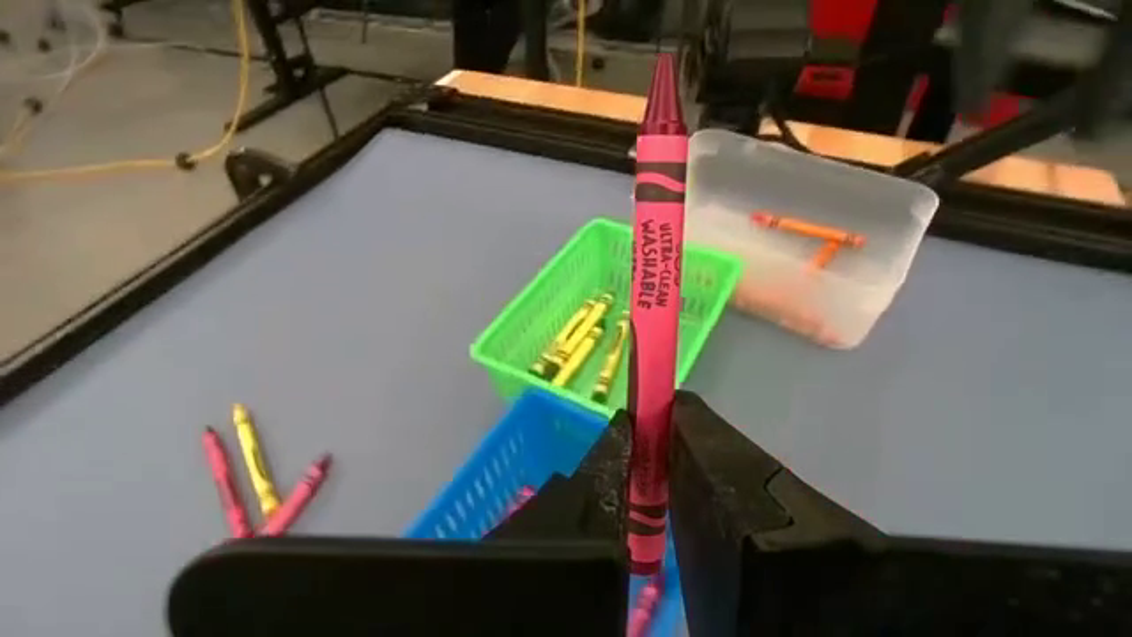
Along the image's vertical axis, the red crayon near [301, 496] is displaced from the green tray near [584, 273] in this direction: down.
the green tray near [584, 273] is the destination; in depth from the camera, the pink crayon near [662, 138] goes farther
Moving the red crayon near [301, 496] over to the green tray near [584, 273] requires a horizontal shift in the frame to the right.
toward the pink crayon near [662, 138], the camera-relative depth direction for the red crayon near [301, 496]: closer
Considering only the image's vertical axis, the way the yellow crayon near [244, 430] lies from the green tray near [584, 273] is down.
